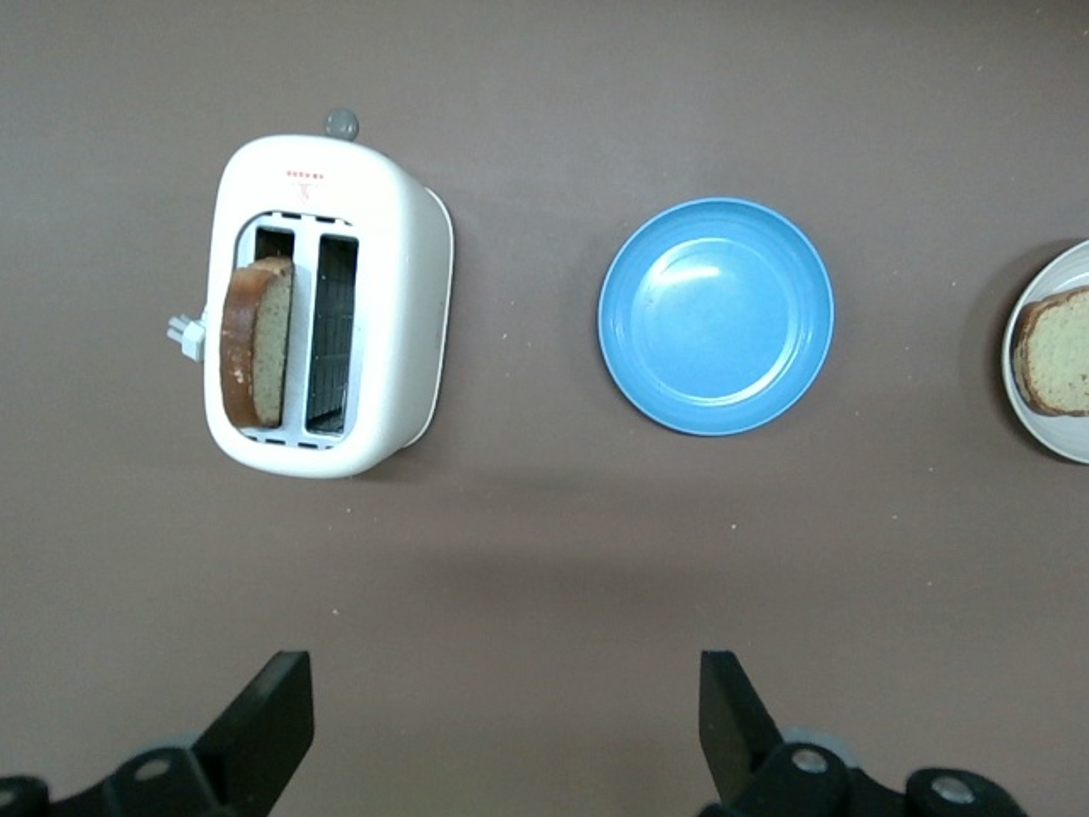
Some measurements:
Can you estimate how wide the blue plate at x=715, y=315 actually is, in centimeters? 19.7 cm
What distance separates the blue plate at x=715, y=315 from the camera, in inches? 22.3 in
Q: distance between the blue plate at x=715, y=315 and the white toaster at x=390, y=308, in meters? 0.284 m
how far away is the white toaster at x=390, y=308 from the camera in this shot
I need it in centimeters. 42.3 cm
